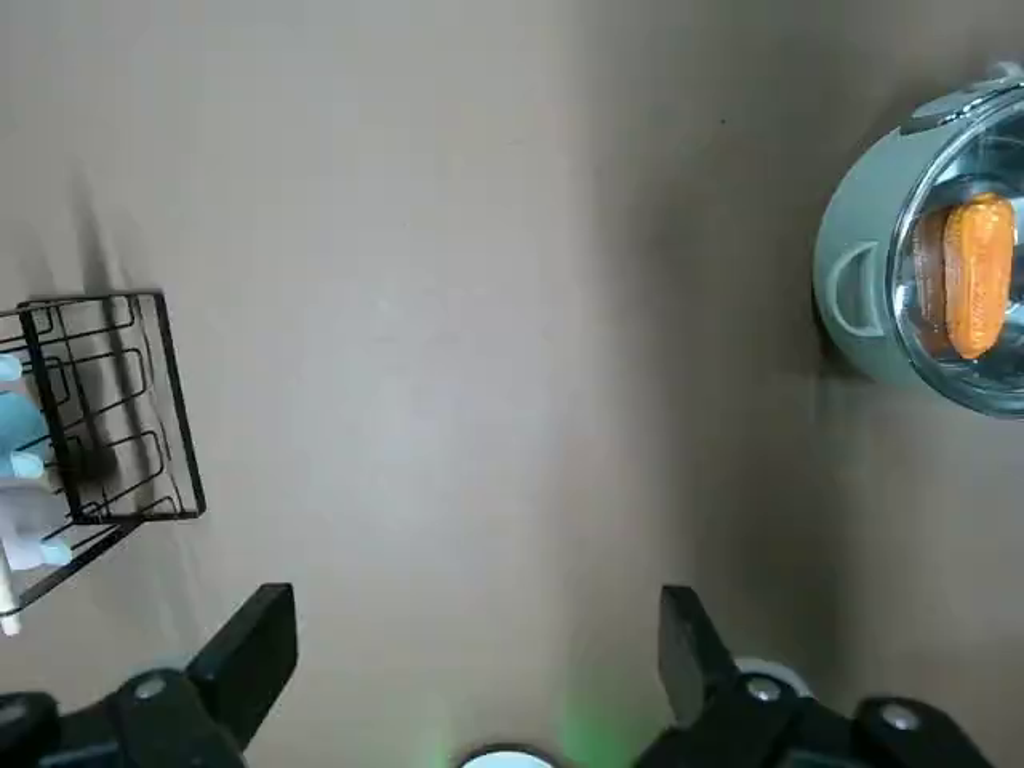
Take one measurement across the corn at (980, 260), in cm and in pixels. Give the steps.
Real size ≈ 13.1 cm
Edges: (980, 196), (980, 356)
Size in pixels = 356 - 196 = 160 px
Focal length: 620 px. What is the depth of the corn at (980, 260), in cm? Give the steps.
Distance from the camera = focal length · real size / size in pixels = 620 · 13.1 / 160 = 50.8 cm
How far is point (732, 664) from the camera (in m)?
0.11
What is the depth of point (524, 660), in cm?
67.0
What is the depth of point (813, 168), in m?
0.55
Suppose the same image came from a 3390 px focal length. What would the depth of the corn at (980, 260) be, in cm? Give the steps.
Distance from the camera = focal length · real size / size in pixels = 3390 · 13.1 / 160 = 277.6 cm
